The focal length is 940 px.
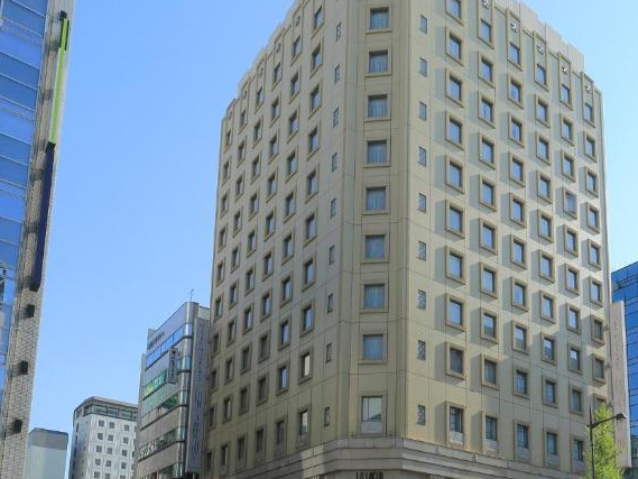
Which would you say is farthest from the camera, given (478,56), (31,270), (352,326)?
(478,56)

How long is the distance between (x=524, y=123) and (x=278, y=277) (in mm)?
21116

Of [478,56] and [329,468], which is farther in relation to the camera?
[478,56]

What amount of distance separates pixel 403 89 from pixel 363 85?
108 inches

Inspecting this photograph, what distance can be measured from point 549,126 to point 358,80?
1763 cm

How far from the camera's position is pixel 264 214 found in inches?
2863

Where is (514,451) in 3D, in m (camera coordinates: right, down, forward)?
(12.29, 13.35, 58.31)

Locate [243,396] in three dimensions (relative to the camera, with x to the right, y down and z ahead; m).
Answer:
(-5.53, 11.70, 70.72)

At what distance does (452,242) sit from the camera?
5885 cm

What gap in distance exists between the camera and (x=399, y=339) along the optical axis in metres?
54.1

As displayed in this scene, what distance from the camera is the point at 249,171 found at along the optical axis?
258 feet

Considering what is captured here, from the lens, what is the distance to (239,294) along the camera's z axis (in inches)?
2993

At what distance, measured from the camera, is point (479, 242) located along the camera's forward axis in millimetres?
60743

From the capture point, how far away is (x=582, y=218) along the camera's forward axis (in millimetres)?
70765

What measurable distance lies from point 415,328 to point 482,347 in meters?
6.17

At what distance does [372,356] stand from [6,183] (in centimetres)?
2209

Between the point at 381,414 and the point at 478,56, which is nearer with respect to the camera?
the point at 381,414

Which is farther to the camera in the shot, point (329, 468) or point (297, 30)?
point (297, 30)

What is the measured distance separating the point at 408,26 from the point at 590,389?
94.2 feet

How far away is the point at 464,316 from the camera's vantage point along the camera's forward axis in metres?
58.0

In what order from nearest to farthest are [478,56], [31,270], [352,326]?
[31,270], [352,326], [478,56]

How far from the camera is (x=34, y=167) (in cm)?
4820

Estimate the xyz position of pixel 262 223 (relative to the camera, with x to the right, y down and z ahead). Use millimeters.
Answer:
(-4248, -1219, 72549)
